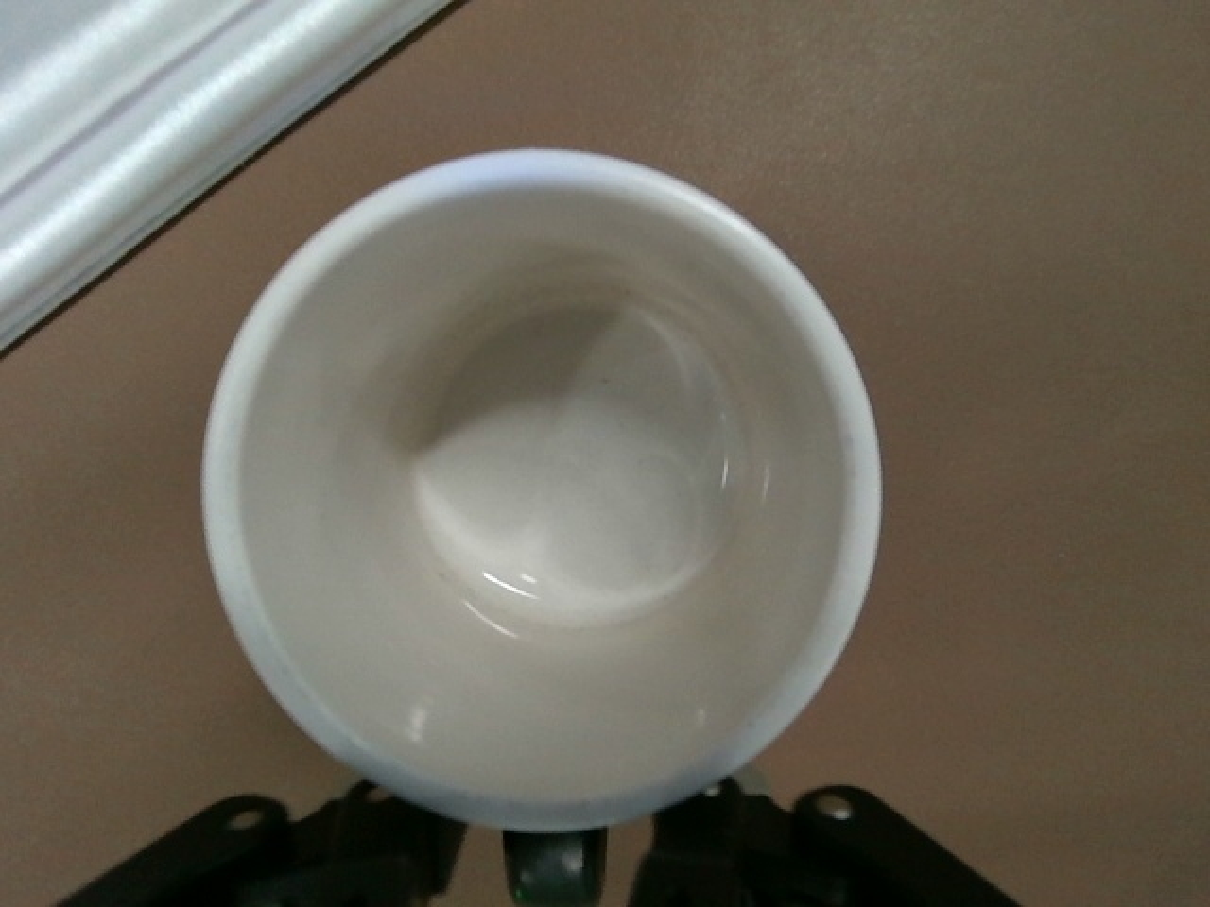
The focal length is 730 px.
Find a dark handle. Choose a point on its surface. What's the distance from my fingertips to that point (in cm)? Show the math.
Where the fingertips would meet: at (561, 722), depth ≈ 16.4 cm
Dark handle: at (560, 862), depth ≈ 10.8 cm
Ahead = object depth - fingertip depth = 10.8 - 16.4 = -5.6 cm
Right of the fingertips ≈ 0.4 cm
Down from the fingertips ≈ 0.1 cm
Distance = √(ahead² + right² + down²) = √((-5.6)² + 0.4² + 0.1²) = 5.6 cm
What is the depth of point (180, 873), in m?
0.096
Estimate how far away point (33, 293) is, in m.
0.183
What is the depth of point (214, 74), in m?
0.178
